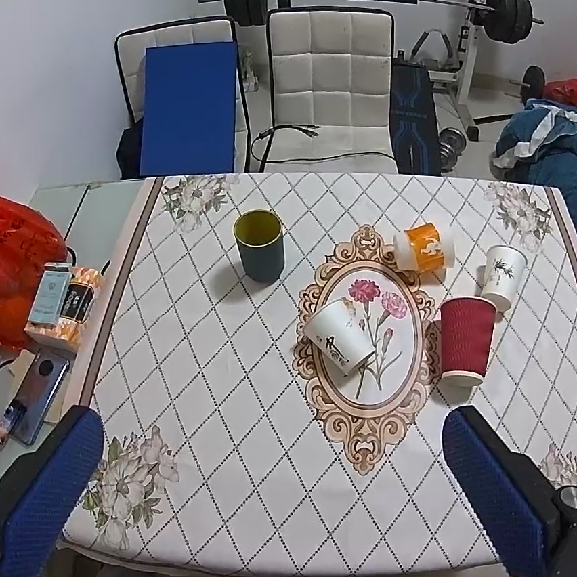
To line the red ribbed cup at pixel (468, 319) up vertically with the white cup at pixel (333, 329) in the picture, must the red ribbed cup at pixel (468, 319) slide to the right?
no

A puck slides from the red ribbed cup at pixel (468, 319) horizontally toward the right border of the image. Will it go over the image's central vertical line?
no

When pixel columns are numbered from the left, which object has the smaller column index, the white cup at pixel (333, 329) or the orange-and-white cup at pixel (423, 250)?
the white cup

